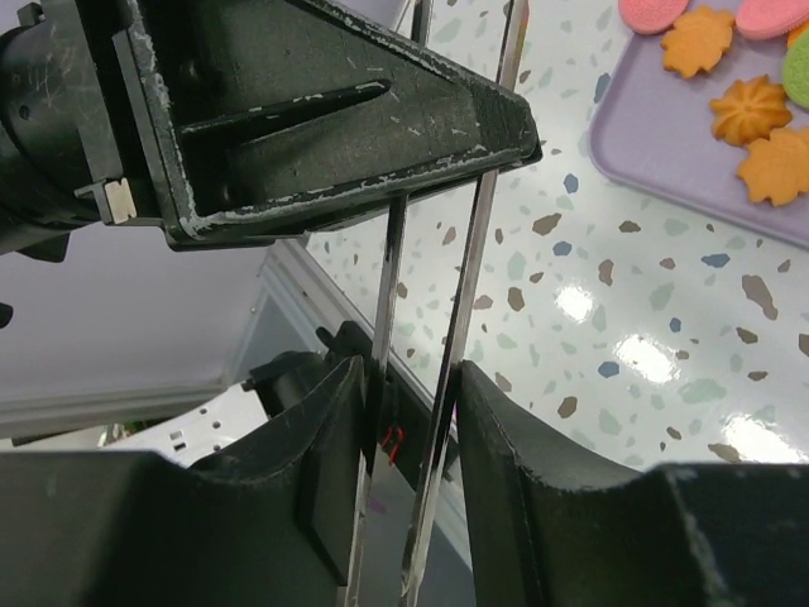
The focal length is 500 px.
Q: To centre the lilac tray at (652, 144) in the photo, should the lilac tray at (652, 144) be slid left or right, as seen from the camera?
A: left
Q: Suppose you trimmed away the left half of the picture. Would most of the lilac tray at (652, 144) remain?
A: yes
